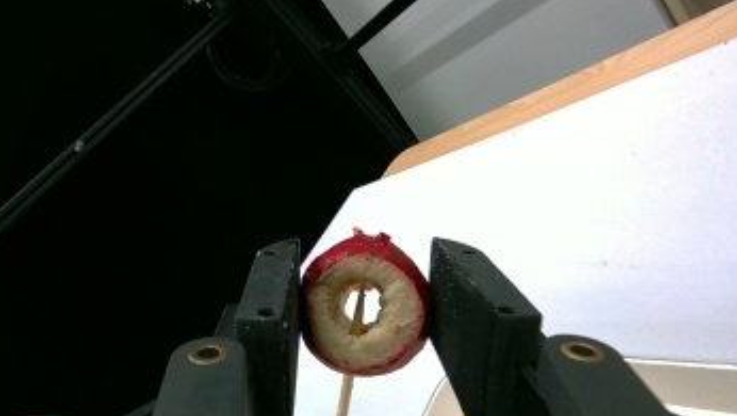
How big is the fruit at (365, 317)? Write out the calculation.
Actual size ≈ 2.7 cm
Edges: (365, 233), (365, 374)
Size in pixels = 374 - 233 = 141 px
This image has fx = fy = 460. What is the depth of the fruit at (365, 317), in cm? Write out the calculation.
Depth = focal length * actual size / size in pixels = 460 * 2.7 / 141 = 8.8 cm
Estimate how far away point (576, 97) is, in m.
0.396
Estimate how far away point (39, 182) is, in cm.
111.2
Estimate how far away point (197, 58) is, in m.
1.354
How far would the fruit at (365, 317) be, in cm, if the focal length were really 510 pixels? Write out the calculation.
Depth = focal length * actual size / size in pixels = 510 * 2.7 / 141 = 9.8 cm
